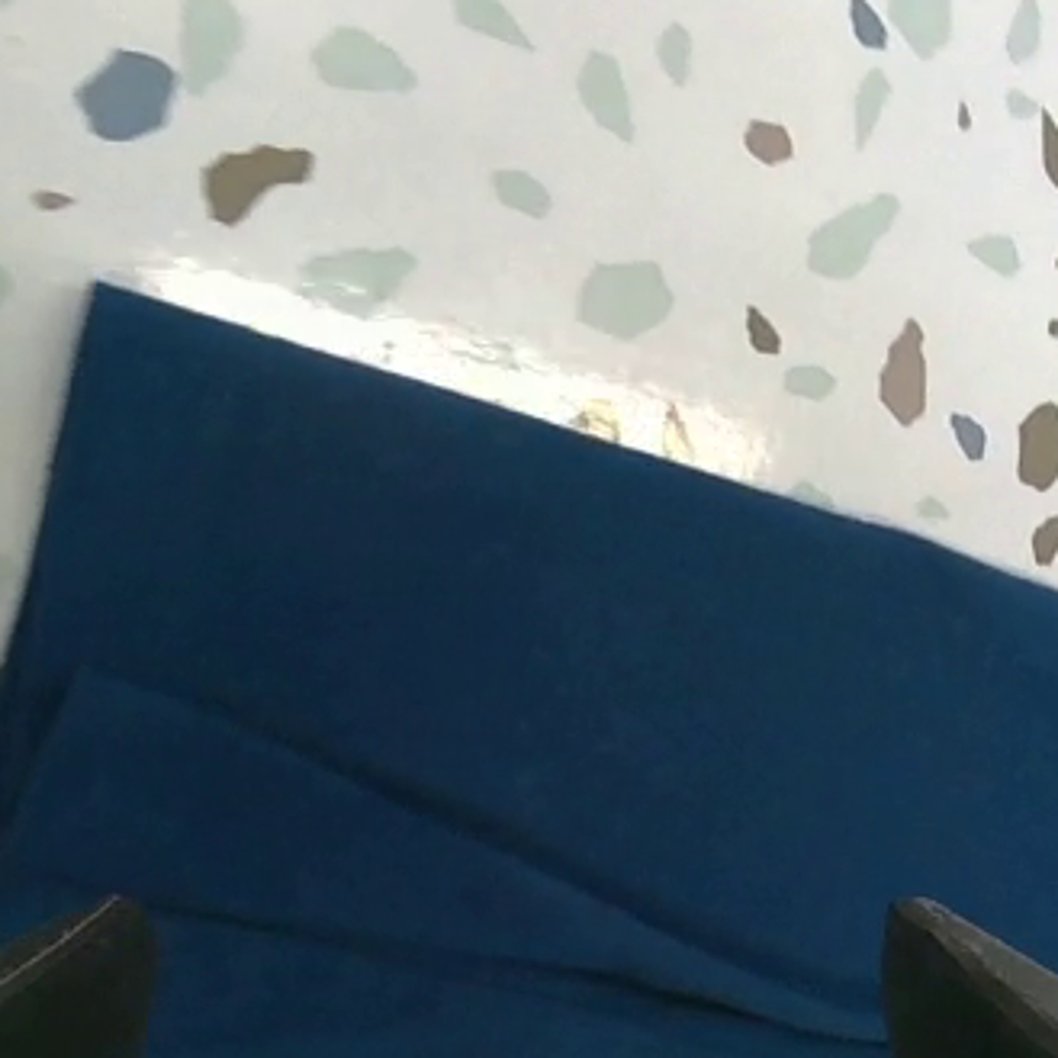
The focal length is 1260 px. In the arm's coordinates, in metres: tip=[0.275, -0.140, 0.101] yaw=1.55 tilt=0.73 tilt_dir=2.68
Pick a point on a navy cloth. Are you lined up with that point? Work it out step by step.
Navy cloth: pixel (519, 757)
Where the gripper would land if it went straight down: (352, 761)
Offset right in the picture ≈ 0.033 m
Offset up in the picture ≈ -0.002 m
Picture right, in the arm's axes = (cos(yaw), sin(yaw)) = (cos(1.55), sin(1.55)) = (0.021, 1.000)
Picture up, in the arm's axes = (-sin(yaw), cos(yaw)) = (-1.000, 0.021)
Move = offset right × picture right + offset up × picture up = 0.033 × (0.021, 1.000) + (-0.002) × (-1.000, 0.021) = (0.003, 0.033) m
New position = tip + move = (0.275, -0.140) + (0.003, 0.033) = (0.278, -0.107) m
Distance to move = √(0.003² + 0.033²) = 0.033 m
Lined up (within 0.02 m)? 0.033 ≥ 0.02, so no
